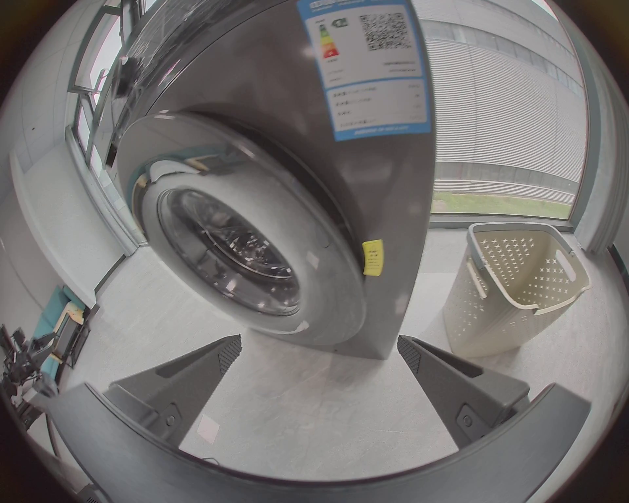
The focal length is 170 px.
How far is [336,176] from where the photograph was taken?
0.440 feet

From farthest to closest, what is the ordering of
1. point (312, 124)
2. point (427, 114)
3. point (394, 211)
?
point (394, 211) → point (312, 124) → point (427, 114)

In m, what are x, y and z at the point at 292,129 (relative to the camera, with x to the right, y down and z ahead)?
(-0.018, -0.095, 0.114)

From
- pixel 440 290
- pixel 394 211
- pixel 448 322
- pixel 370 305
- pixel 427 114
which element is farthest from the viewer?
pixel 440 290

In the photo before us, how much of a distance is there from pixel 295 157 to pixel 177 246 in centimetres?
35.2

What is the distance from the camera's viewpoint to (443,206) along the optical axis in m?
0.806

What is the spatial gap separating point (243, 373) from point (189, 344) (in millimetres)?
393

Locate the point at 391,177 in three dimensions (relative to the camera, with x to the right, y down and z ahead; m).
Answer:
(0.060, -0.058, 0.121)

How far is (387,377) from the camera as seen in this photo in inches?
16.97

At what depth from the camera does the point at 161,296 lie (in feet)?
3.408

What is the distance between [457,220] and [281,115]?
113.5 centimetres

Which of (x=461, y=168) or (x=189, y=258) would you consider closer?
(x=189, y=258)

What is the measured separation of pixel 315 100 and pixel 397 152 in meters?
0.069

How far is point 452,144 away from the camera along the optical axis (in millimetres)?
565

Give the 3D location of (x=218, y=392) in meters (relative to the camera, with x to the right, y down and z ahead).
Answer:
(-0.376, 0.546, 0.482)

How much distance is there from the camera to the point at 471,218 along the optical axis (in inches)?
31.66

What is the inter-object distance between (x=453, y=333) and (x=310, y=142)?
0.629 meters

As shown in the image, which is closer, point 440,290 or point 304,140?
point 304,140

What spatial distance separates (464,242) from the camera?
73.2cm

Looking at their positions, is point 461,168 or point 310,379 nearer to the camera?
point 310,379

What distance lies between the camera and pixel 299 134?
0.116 meters

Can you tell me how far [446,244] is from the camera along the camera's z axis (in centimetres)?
76.3
